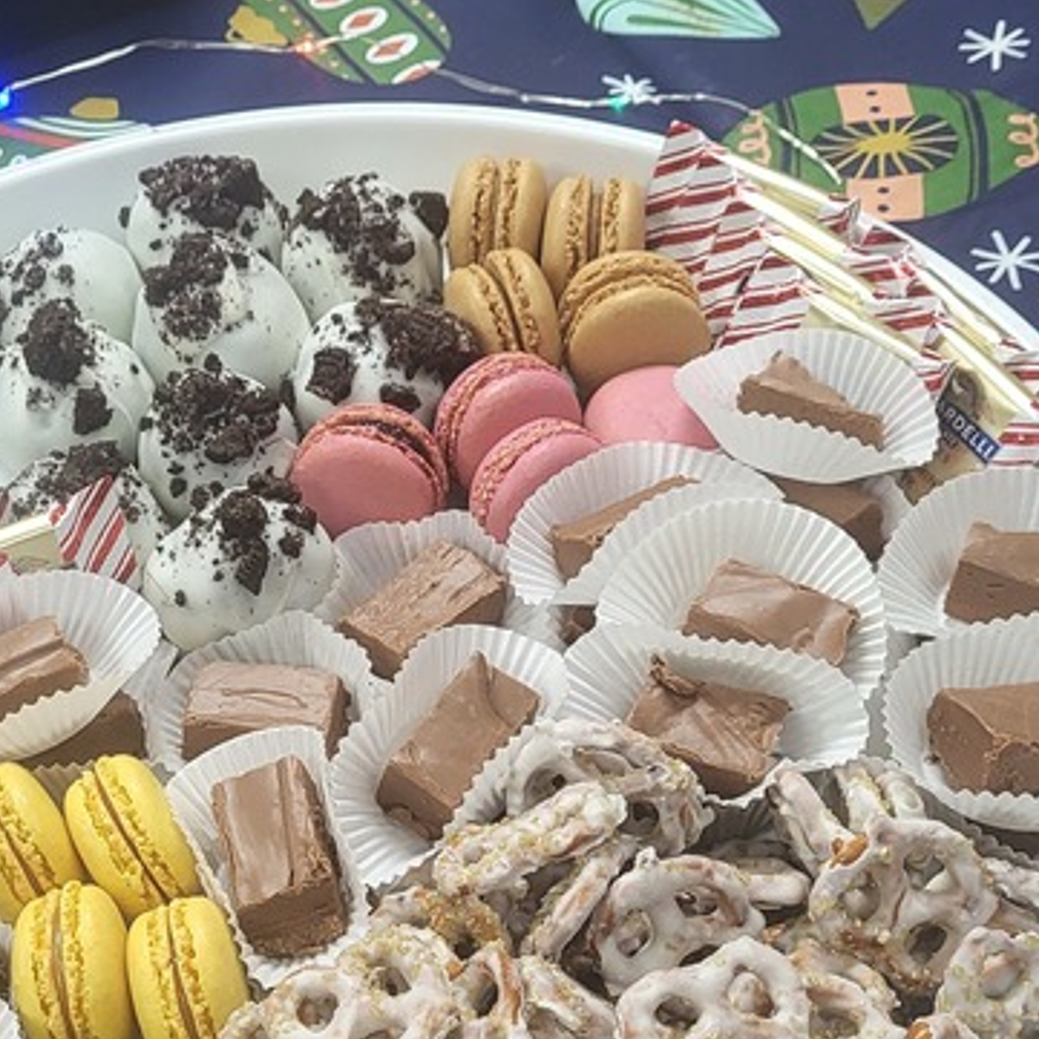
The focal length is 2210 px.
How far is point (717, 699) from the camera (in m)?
0.49
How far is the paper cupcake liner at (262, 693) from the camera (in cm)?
51.9
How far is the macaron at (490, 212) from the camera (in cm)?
63.9
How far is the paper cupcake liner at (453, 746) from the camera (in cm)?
55.0
